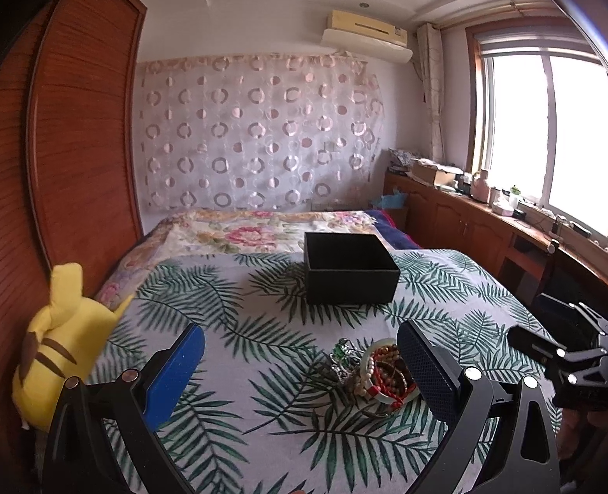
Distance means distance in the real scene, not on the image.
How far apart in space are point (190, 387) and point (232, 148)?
6.734 feet

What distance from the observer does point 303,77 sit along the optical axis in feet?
5.698

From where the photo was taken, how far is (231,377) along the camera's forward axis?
0.210 meters

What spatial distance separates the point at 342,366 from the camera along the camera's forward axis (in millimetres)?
215

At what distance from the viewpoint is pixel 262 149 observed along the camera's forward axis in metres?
1.967

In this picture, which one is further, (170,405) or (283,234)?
(283,234)

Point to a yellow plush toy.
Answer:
(56, 342)

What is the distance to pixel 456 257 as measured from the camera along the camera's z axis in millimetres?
477

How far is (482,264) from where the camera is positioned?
1.190 meters

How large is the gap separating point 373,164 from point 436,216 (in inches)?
34.52

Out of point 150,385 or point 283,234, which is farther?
point 283,234

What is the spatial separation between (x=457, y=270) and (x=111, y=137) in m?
1.392

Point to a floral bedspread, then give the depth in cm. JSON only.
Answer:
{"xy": [262, 229], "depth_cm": 130.9}

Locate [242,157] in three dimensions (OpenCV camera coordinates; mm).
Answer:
(-539, -787, 1961)

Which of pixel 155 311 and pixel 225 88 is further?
pixel 225 88

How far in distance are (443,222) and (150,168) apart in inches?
98.17

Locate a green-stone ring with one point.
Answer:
[343, 352]

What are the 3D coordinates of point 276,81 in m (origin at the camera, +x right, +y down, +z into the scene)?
(-0.236, -1.444, 1.718)

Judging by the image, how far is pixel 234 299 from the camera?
12.81 inches

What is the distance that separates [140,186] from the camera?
5.977 feet

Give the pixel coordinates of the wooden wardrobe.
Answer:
(79, 140)
